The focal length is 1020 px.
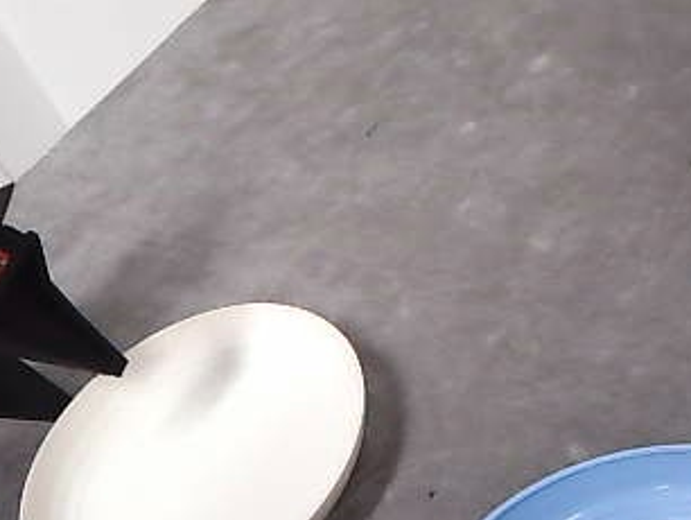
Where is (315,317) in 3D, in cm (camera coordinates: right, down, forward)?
(-1.7, 3.2, 56.0)

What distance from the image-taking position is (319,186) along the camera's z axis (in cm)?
69.5

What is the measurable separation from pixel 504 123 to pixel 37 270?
0.32 meters

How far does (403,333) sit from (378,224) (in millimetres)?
104

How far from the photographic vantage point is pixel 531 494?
0.42 m

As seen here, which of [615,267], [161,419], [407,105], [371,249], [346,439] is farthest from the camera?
[407,105]

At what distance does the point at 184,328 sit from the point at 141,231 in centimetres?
16.0

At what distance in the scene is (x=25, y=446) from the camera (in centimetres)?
60.9

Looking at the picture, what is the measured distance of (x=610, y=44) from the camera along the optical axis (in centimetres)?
69.0

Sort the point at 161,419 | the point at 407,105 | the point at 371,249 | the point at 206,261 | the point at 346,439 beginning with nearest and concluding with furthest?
1. the point at 346,439
2. the point at 161,419
3. the point at 371,249
4. the point at 206,261
5. the point at 407,105

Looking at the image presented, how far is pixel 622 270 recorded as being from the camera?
535 mm

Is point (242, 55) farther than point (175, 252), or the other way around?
point (242, 55)

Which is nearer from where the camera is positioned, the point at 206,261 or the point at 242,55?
the point at 206,261

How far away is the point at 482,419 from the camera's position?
49.3cm

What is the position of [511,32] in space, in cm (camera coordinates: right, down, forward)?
(11.7, -16.1, 74.7)

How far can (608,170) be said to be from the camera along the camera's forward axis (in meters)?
0.60

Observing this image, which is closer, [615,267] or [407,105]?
[615,267]

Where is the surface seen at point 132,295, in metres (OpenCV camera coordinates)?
(-0.146, 0.024, 0.686)

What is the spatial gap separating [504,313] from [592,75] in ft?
0.68

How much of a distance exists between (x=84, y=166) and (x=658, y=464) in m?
0.58

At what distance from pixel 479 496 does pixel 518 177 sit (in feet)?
0.75

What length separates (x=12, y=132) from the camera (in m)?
1.45

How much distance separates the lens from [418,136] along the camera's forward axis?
2.281 feet
